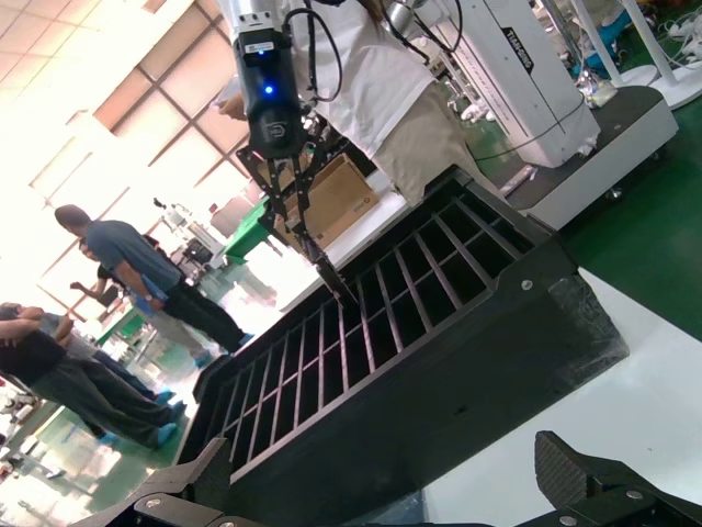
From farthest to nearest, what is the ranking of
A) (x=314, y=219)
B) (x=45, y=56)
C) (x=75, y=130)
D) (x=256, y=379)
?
(x=75, y=130)
(x=45, y=56)
(x=314, y=219)
(x=256, y=379)

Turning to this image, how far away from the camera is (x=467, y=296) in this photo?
0.489m

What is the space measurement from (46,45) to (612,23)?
5.571m

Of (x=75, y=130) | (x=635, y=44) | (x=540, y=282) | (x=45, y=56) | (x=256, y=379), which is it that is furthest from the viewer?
(x=75, y=130)

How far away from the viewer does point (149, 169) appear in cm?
631.7

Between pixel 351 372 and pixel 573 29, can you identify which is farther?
pixel 573 29

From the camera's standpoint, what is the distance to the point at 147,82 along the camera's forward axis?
6.058 metres

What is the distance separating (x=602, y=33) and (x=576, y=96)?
1263 mm

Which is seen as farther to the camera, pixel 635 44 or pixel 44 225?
pixel 44 225

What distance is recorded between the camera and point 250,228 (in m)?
2.906

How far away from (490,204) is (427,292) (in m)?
0.128

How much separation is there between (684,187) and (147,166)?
21.196 feet

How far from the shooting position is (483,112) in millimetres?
3506

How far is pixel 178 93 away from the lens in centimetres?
616.9

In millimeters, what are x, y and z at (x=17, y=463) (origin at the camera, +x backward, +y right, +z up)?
(-4570, -3561, -2169)

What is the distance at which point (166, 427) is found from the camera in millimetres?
3161

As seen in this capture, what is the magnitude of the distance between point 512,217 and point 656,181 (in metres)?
1.513

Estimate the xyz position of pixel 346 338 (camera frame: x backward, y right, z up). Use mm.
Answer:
(-558, -4, -100)

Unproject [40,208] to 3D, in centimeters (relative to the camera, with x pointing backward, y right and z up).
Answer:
(-604.6, -438.6, 75.9)

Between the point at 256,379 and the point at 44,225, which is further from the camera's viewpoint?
the point at 44,225

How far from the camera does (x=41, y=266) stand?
610.7 centimetres

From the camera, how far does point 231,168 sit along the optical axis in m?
6.539

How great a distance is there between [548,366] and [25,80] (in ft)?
21.144
